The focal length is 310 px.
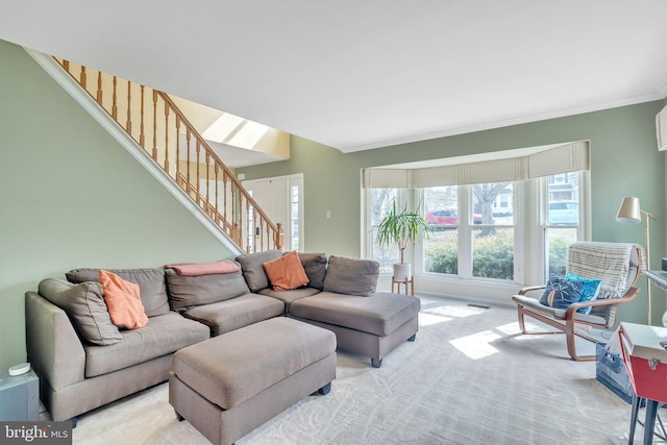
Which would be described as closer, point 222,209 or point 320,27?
point 320,27

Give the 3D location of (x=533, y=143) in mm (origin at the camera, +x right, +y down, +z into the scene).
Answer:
(2434, -966, 3736)

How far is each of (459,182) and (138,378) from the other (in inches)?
180

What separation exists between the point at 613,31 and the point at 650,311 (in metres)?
2.73

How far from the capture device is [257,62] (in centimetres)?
238

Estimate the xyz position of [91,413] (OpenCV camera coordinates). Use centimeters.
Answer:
(-156, 122, 197)

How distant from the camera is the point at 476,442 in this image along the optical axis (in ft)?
5.60

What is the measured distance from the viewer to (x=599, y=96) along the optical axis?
10.2 feet

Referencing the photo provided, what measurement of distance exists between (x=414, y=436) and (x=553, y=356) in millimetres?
1815

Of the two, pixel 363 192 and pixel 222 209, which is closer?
pixel 363 192

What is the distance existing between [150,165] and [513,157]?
4.55 m

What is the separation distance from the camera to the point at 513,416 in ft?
6.33

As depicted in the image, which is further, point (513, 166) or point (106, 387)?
point (513, 166)

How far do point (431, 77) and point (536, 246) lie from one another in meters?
2.99

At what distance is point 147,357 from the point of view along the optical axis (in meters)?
2.14

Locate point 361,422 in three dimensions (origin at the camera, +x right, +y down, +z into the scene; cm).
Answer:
(17, 122, 187)

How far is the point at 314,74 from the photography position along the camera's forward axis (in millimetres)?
2584

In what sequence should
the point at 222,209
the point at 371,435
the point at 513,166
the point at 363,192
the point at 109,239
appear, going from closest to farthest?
the point at 371,435 < the point at 109,239 < the point at 513,166 < the point at 363,192 < the point at 222,209

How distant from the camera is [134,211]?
2975mm

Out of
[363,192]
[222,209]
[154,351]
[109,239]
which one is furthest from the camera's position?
[222,209]

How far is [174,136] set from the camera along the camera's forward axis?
4.12 m

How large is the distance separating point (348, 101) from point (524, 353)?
2968 mm

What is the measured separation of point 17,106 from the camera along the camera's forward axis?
2.30m
